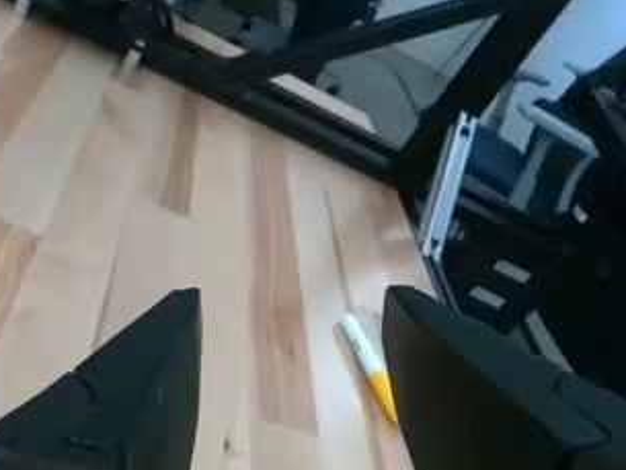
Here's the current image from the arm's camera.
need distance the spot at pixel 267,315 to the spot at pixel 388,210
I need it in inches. About 10.6 inches.
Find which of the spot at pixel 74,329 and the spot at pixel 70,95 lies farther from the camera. The spot at pixel 70,95.
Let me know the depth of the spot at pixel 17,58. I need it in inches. About 19.6 inches.
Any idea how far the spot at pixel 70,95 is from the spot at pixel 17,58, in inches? About 2.1 inches.
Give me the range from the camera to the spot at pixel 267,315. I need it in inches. About 16.9 inches.
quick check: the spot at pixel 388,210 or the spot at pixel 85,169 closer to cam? The spot at pixel 85,169.
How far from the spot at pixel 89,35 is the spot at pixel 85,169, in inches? About 8.2 inches.
